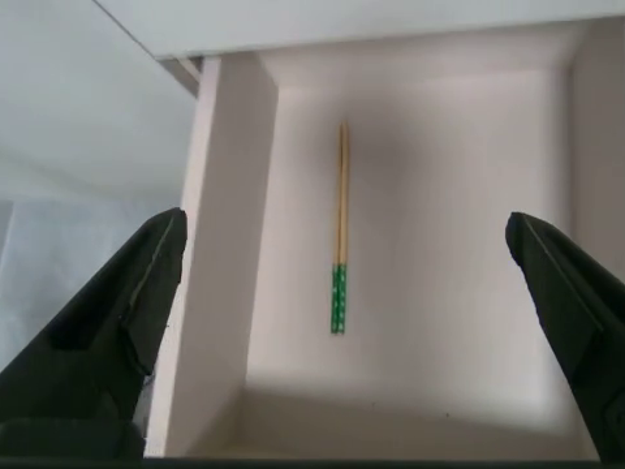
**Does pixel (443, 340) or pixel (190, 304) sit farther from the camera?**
pixel (443, 340)

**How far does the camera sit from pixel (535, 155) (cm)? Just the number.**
41.3

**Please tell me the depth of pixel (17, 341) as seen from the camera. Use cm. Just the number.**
101.4

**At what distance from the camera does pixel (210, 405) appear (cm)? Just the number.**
38.3

